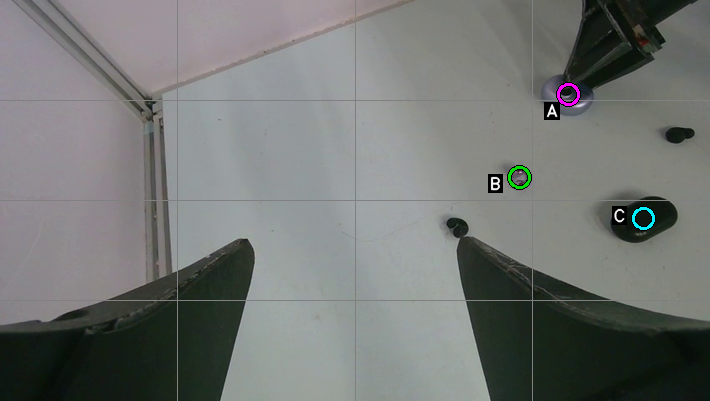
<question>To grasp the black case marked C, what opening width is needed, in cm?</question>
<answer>Somewhere near 4.0 cm.</answer>
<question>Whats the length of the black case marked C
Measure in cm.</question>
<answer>I'd guess 6.8 cm.</answer>
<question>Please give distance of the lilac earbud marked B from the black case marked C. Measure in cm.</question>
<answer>It's about 13.2 cm.</answer>
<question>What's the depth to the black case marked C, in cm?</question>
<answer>The depth is 37.8 cm.</answer>
